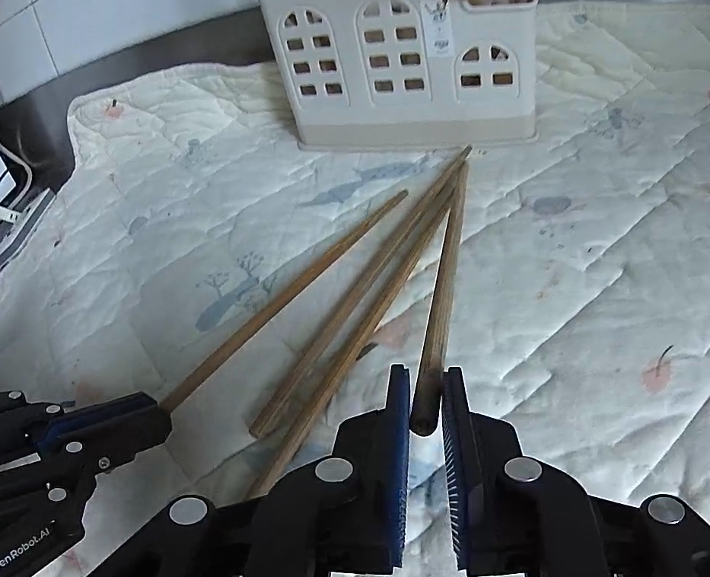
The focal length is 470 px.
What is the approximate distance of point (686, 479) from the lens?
5.29 inches

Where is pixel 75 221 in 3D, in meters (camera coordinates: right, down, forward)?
(-0.270, -0.059, 0.389)

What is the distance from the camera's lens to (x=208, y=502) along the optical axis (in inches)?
2.92

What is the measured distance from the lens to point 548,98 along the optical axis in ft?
1.151

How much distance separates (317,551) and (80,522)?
11.2cm

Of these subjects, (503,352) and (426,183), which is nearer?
(503,352)

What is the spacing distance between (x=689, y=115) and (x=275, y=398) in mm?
380

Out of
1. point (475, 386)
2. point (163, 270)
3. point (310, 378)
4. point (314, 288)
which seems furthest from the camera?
point (163, 270)

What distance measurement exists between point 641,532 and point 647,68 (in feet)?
1.328

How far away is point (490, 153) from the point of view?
12.29 inches

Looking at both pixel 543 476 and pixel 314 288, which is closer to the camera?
pixel 543 476

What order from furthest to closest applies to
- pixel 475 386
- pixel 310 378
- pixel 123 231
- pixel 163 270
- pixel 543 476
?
pixel 123 231 > pixel 163 270 > pixel 310 378 > pixel 475 386 > pixel 543 476

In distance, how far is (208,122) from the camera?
1.446ft

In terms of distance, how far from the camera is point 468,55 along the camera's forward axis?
27.6cm

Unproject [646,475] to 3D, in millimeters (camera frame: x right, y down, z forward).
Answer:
(107, 73, 142)

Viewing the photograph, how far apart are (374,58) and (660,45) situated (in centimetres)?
25.2

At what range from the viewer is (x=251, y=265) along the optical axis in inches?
11.08

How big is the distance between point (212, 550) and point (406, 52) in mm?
300

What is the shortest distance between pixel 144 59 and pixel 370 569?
50.3 cm

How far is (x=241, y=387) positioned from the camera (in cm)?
22.1

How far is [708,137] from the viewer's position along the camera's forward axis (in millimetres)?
275

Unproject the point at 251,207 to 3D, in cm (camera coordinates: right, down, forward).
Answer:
(-7.5, -5.7, 32.9)
